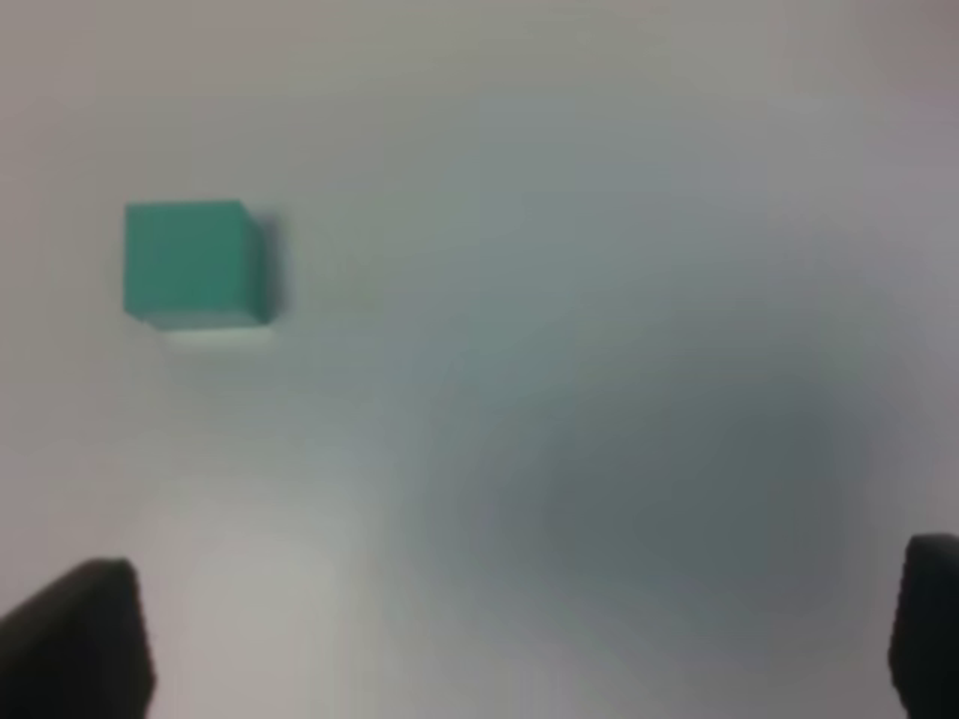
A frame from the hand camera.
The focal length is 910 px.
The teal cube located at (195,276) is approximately five centimetres in width.
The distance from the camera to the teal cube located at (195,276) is thirty-four centimetres.
